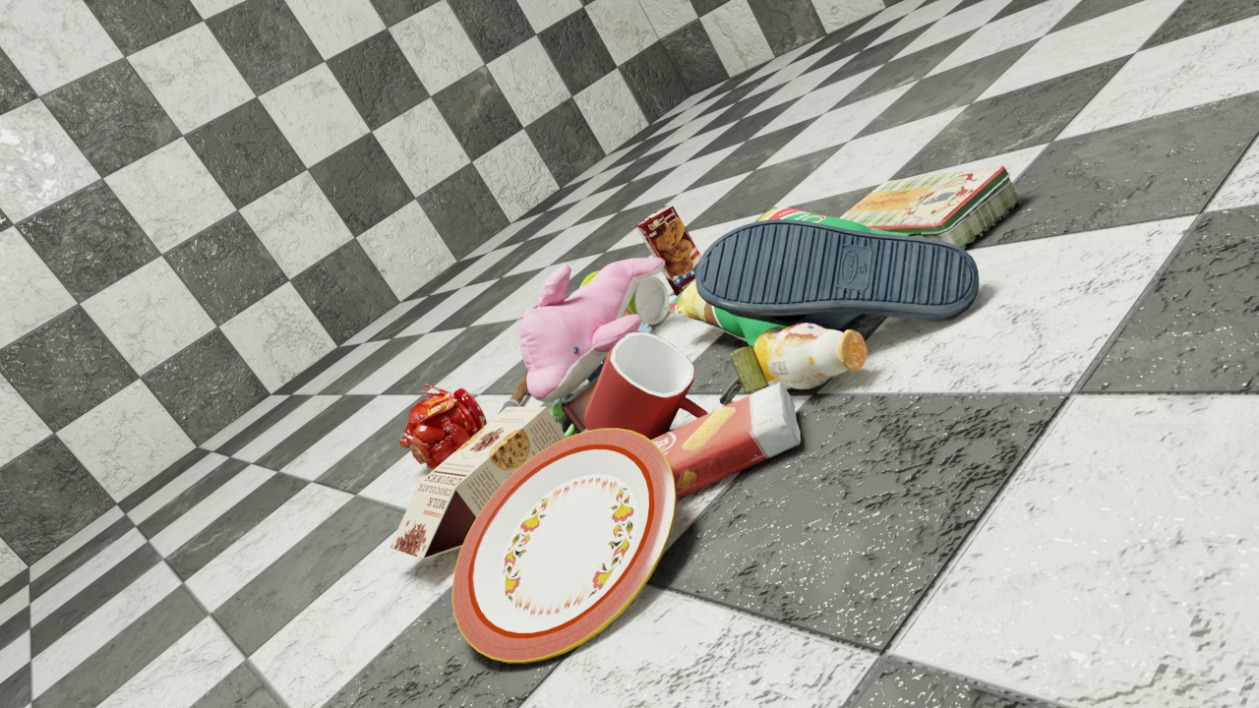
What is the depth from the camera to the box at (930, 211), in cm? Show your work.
Edge pixels: (843, 215), (1018, 201)
Real size across the line of sight ≈ 20.1 cm
Size in pixels = √((1018 − 843)² + (215 − 201)²) = 176 px
Focal length ≈ 900 px
Depth = focal length × real size ÷ size in pixels = 900 × 20.1 ÷ 176 = 102.8 cm
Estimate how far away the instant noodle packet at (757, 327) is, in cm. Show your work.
Edge pixels: (675, 311), (894, 233)
Real size across the line of sight ≈ 26.6 cm
Size in pixels = √((894 − 675)² + (311 − 233)²) = 232 px
Depth = focal length × real size ÷ size in pixels = 900 × 26.6 ÷ 232 = 103.2 cm
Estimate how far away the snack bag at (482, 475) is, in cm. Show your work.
Edge pixels: (544, 407), (402, 552)
Real size across the line of sight ≈ 22.5 cm
Size in pixels = √((544 − 402)² + (552 − 407)²) = 203 px
Depth = focal length × real size ÷ size in pixels = 900 × 22.5 ÷ 203 = 99.8 cm
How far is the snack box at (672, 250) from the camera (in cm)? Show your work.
Edge pixels: (653, 213), (691, 281)
Real size across the line of sight ≈ 10.7 cm
Size in pixels = √((691 − 653)² + (281 − 213)²) = 78 px
Depth = focal length × real size ÷ size in pixels = 900 × 10.7 ÷ 78 = 123.5 cm
